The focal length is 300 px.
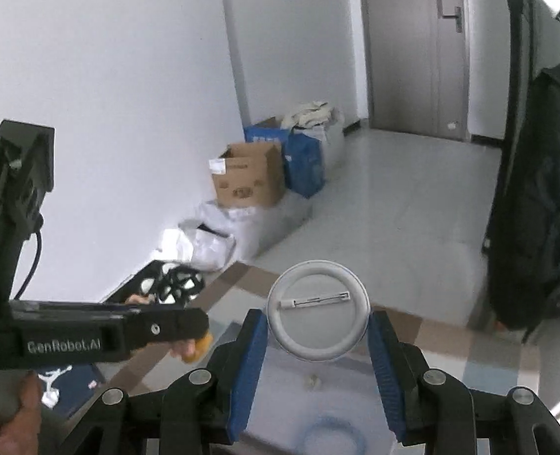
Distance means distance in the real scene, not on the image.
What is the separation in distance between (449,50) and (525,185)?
2.069 metres

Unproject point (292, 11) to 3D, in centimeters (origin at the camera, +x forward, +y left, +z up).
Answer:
(145.1, -2.9, 125.9)

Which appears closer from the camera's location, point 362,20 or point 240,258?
point 240,258

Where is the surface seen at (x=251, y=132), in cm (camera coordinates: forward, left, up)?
(138.8, 14.3, 44.8)

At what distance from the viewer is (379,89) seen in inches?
87.93

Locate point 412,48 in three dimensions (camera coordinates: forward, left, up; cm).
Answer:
(187.3, -95.9, 139.0)

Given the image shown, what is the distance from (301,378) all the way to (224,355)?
0.225m

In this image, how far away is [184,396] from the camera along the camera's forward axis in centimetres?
6.9

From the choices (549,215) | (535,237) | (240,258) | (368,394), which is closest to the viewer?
(368,394)

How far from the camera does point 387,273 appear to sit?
988 millimetres

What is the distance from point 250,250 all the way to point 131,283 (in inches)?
19.02

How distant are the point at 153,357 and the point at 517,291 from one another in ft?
1.753

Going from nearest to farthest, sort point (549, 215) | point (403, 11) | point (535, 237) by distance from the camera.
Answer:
point (549, 215) → point (535, 237) → point (403, 11)

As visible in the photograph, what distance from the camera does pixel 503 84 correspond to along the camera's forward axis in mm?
1571

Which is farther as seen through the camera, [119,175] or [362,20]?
[362,20]

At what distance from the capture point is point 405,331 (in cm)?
31.0

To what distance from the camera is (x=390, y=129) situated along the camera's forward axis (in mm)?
2372

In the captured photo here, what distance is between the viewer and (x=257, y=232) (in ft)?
3.778

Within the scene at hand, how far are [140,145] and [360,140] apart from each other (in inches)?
66.25

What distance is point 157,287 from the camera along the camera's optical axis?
0.996 meters

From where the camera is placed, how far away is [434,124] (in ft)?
6.865

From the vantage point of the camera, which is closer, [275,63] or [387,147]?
[275,63]

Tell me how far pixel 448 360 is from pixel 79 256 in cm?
109.0
